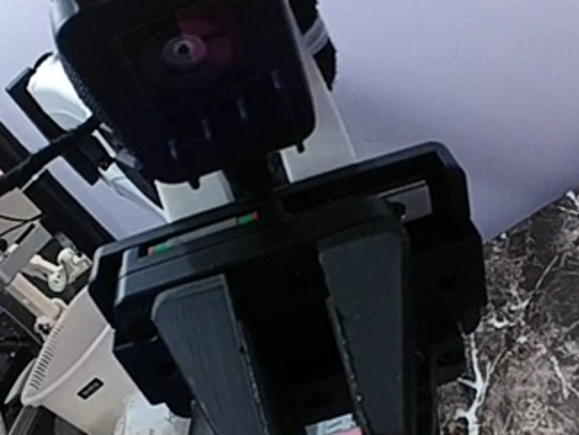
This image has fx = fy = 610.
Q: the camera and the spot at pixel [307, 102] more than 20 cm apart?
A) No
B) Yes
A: A)
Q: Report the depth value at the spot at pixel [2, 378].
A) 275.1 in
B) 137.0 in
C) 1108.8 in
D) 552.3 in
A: B)
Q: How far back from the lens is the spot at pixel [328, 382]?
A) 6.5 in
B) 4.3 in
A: A)
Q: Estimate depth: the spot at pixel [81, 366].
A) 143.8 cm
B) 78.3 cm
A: B)
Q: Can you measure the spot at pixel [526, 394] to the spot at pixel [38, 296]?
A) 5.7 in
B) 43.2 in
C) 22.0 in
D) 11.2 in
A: B)
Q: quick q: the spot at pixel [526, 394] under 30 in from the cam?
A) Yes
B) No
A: A)
